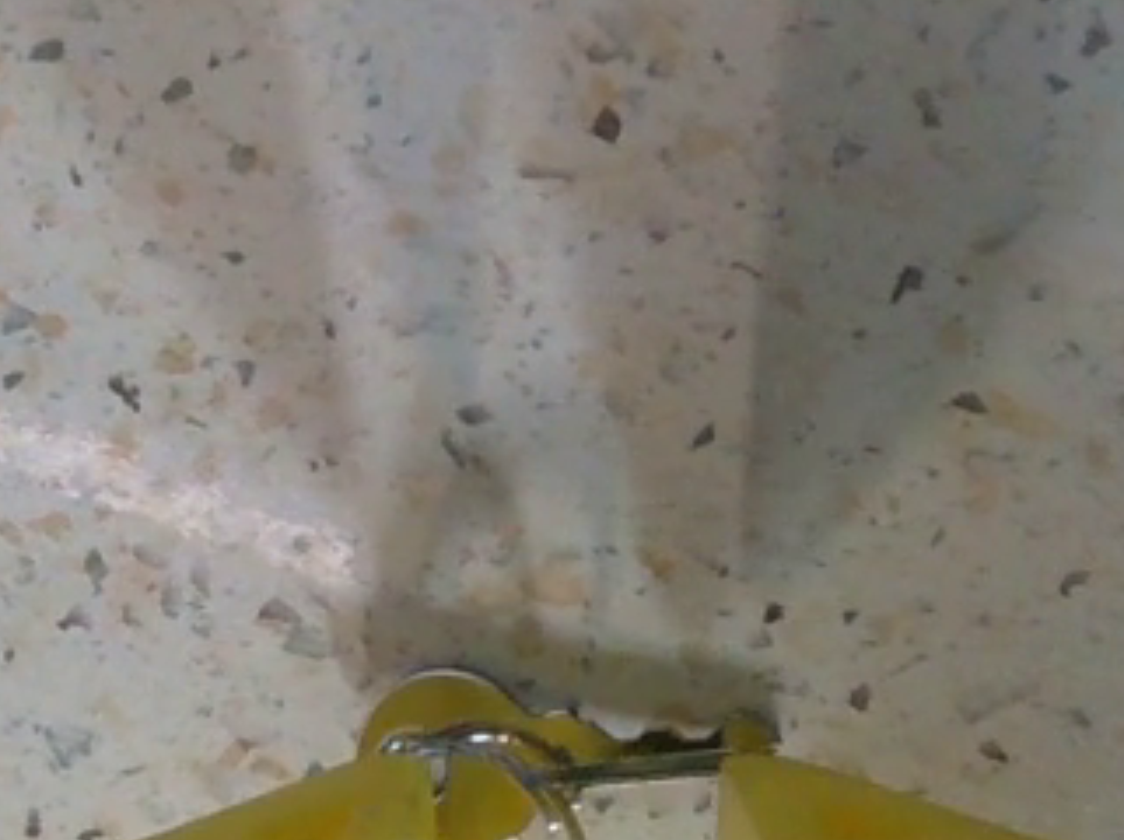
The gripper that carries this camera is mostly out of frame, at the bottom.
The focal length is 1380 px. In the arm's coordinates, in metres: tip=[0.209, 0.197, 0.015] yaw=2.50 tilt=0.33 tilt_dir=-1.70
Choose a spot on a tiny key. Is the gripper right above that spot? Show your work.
Tiny key: at (551, 764)
Where the gripper would land: (590, 774)
Error right in the picture ≈ -0.003 m
Error up in the picture ≈ 0.001 m
Picture right, in the arm's axes = (cos(yaw), sin(yaw)) = (cos(2.50), sin(2.50)) = (-0.801, 0.598)
Picture up, in the arm's axes = (-sin(yaw), cos(yaw)) = (-0.598, -0.801)
Move = error right × picture right + error up × picture up = -0.003 × (-0.801, 0.598) + 0.001 × (-0.598, -0.801) = (0.002, -0.003) m
Goal = tip + move = (0.209, 0.197) + (0.002, -0.003) = (0.211, 0.194) m
Distance to move = √(0.002² + (-0.003)²) = 0.004 m
Lined up (within 0.02 m)? 0.004 < 0.02, so yes
